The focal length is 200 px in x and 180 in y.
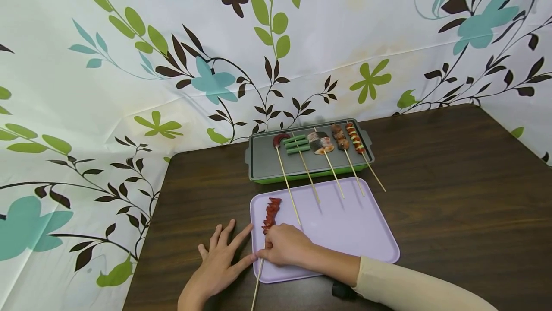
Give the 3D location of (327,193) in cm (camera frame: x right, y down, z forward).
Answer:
(12.6, 10.9, 50.6)

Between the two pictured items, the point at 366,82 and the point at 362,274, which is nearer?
the point at 362,274

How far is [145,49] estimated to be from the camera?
379mm

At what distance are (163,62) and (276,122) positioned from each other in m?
0.316

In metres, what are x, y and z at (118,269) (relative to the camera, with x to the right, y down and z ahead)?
(-0.358, 0.282, 0.440)

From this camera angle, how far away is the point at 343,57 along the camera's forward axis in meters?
0.427

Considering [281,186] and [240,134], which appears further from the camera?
[240,134]

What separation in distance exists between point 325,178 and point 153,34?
0.490m

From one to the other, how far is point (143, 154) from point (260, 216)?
0.396m

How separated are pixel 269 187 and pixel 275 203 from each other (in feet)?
0.217

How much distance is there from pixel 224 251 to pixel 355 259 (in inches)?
10.15

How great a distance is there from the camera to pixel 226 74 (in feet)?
1.419

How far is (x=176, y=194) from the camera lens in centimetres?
59.4

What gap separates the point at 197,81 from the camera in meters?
0.449

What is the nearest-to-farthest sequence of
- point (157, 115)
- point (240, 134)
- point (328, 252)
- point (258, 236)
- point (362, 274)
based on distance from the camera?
point (362, 274) → point (328, 252) → point (258, 236) → point (157, 115) → point (240, 134)

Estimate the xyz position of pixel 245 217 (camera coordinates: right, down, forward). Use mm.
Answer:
(-86, 176, 506)

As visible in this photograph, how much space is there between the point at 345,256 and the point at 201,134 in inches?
20.59

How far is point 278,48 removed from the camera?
1.270ft

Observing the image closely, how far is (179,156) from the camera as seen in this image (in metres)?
0.706

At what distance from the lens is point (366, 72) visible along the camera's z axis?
474 millimetres

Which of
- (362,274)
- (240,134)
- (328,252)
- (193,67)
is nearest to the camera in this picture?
(362,274)

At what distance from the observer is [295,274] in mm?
406

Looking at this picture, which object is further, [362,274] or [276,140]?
[276,140]
